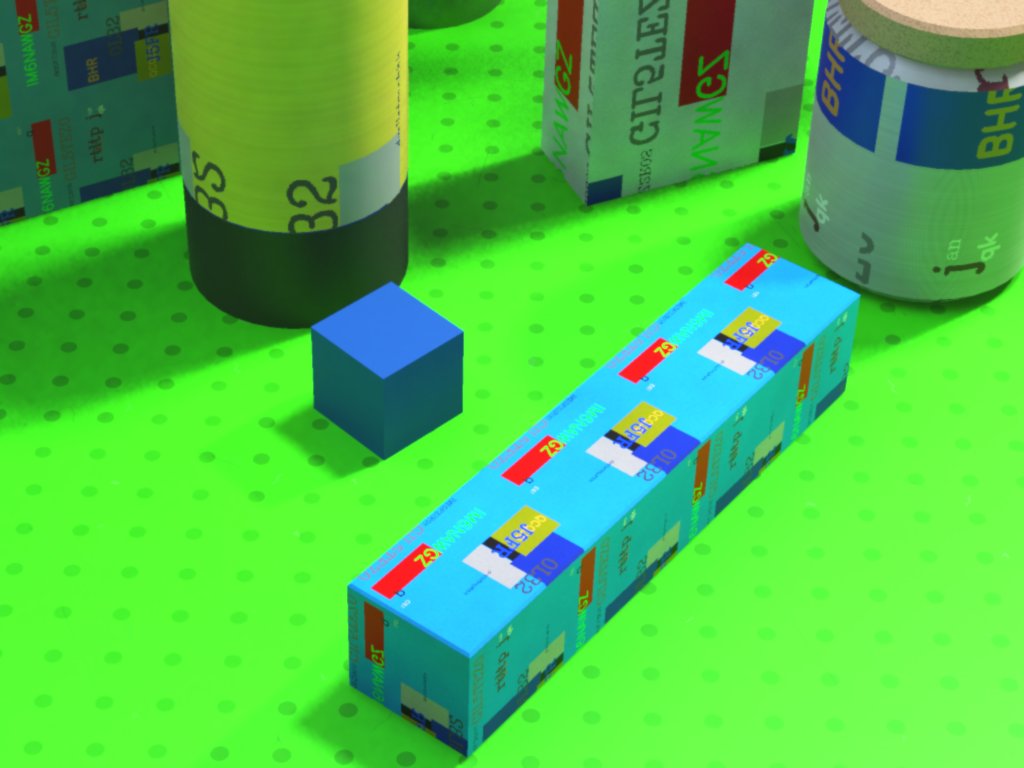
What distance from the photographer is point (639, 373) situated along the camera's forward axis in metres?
0.72

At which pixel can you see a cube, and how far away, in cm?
(387,370), 73.2 cm

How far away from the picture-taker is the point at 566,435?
700 mm

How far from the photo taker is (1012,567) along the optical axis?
72.3cm

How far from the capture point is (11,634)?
69.1 cm

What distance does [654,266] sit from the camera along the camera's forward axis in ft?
2.73

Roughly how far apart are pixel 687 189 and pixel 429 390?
0.16 meters

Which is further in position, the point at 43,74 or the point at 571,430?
the point at 43,74

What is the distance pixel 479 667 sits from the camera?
641 millimetres

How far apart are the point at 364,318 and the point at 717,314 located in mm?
111

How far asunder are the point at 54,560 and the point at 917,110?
0.31 metres

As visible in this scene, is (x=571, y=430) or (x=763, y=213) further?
(x=763, y=213)

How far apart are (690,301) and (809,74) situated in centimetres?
20.9

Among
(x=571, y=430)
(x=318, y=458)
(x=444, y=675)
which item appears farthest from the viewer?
(x=318, y=458)

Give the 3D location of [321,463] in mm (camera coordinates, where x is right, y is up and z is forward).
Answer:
(-60, -25, 750)

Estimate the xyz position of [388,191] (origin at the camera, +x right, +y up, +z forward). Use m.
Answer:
(-0.041, 0.063, 0.784)

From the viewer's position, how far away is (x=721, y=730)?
671 mm

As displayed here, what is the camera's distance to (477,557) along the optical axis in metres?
0.66
